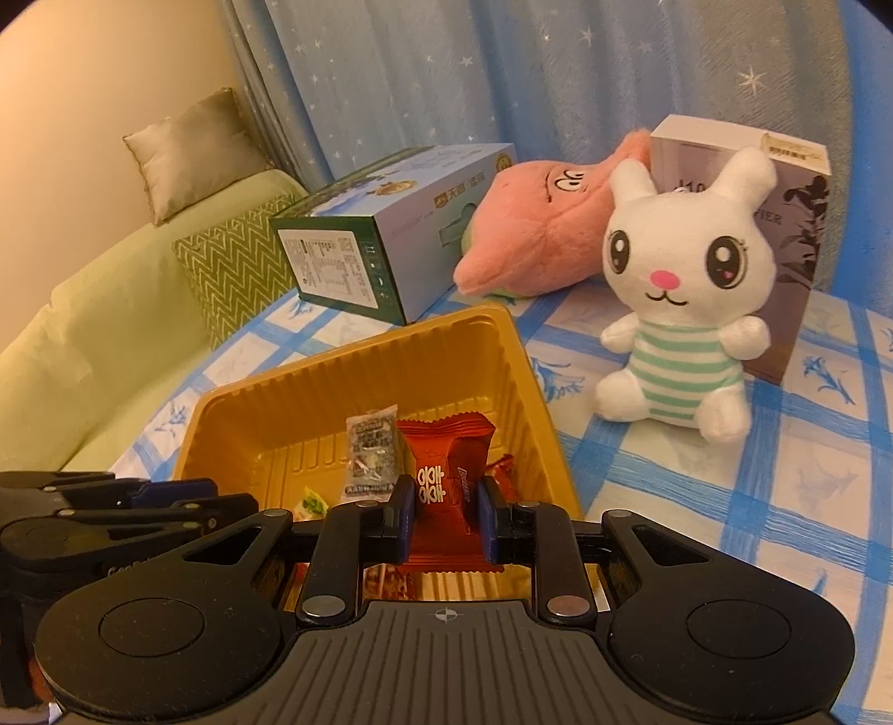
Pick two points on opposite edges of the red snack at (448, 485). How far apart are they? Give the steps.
Physical span ≈ 5.3 cm
Edge pixels: (447, 417), (450, 570)
Span in the image = √((450 - 447)² + (570 - 417)²) = 153 px
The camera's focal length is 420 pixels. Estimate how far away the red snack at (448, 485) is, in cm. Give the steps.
Depth = focal length × physical span / span in the image = 420 × 5.3 / 153 = 14.5 cm
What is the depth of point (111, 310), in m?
0.95
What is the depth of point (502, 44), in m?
0.50
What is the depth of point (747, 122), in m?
0.27
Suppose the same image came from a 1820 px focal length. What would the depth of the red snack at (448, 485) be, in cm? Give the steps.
Depth = focal length × physical span / span in the image = 1820 × 5.3 / 153 = 63.0 cm
